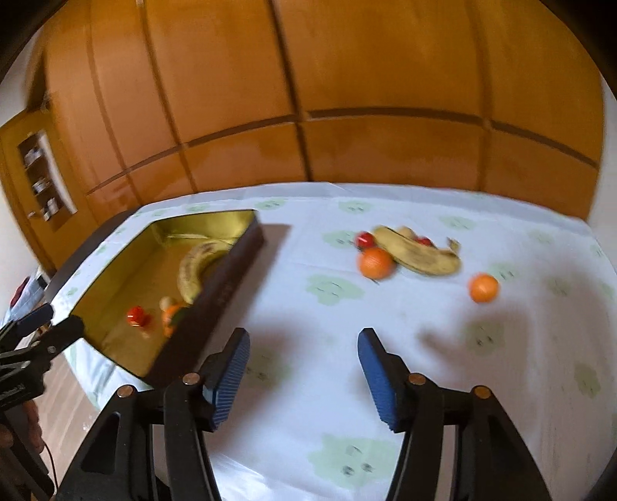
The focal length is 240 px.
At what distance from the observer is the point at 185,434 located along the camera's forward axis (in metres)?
0.048

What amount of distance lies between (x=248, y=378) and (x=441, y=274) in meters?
0.242

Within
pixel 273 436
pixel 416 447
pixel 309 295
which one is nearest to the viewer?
pixel 416 447

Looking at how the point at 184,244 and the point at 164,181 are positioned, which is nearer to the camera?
the point at 184,244

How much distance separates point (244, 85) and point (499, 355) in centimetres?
63.4

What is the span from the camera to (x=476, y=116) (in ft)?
0.939

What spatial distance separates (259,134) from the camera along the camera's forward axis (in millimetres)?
478

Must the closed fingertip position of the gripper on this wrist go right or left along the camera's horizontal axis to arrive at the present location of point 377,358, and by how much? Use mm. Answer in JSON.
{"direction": "right", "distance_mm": 30}

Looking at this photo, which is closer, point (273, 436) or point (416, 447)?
point (416, 447)

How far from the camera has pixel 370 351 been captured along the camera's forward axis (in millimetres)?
99

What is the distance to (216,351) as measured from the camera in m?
0.233

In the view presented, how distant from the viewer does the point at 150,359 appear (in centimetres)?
23.5

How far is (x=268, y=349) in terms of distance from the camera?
0.754 ft

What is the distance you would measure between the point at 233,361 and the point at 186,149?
0.685 meters

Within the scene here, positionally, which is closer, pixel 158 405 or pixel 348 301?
pixel 158 405

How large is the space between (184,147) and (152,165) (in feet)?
0.644

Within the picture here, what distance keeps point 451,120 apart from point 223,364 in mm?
501

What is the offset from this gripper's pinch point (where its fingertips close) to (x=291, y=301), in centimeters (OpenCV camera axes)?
(-1.5, 0.1, 14.5)

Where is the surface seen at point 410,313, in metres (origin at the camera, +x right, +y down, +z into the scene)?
(0.114, 0.047, 0.233)

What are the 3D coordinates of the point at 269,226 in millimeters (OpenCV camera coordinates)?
(-58, -75, 404)

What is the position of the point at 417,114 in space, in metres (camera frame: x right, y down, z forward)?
(0.214, -0.291, 0.340)

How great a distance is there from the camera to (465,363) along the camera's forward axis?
0.574ft

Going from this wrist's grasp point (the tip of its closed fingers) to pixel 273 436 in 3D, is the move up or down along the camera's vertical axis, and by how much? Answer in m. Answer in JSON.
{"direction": "down", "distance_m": 0.103}

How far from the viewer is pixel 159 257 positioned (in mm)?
405

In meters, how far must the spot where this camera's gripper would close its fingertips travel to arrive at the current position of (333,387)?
0.094

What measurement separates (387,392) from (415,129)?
1.521ft

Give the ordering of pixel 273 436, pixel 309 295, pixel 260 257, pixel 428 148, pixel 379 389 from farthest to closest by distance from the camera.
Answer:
pixel 428 148 > pixel 260 257 > pixel 309 295 > pixel 273 436 > pixel 379 389
